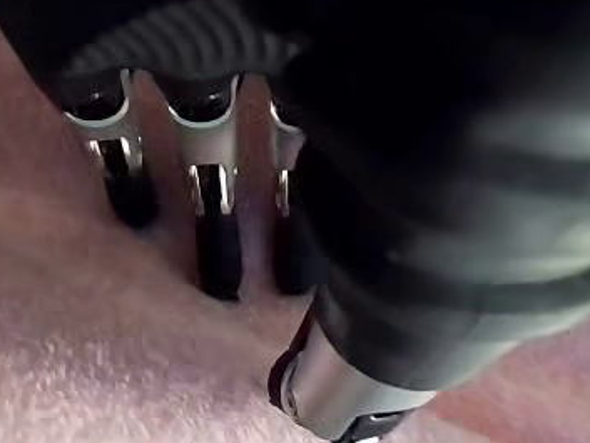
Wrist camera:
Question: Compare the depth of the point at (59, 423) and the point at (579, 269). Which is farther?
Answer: the point at (59, 423)

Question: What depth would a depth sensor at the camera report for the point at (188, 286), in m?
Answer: 0.119 m

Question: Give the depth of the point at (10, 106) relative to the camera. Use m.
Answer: 0.125 m

